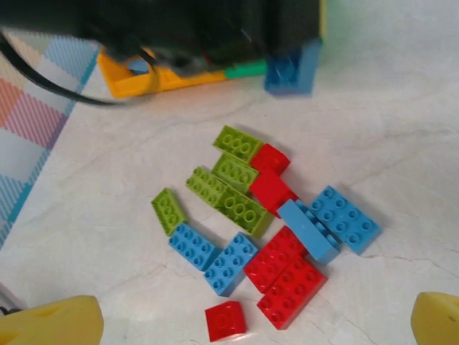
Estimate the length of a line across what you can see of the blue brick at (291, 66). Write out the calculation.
True span ≈ 3.4 cm
Opposite edges: (266, 65), (315, 68)
Span in pixels = √((315 − 266)² + (68 − 65)²) = 49 px
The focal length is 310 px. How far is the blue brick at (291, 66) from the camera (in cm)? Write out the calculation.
Distance from the camera = focal length × true span ÷ span in pixels = 310 × 3.4 ÷ 49 = 21.5 cm
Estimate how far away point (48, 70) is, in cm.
67.2
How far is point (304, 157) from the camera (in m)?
0.351
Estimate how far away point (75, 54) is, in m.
0.712
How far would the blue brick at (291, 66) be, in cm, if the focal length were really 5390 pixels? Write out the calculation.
Distance from the camera = focal length × true span ÷ span in pixels = 5390 × 3.4 ÷ 49 = 374.0 cm
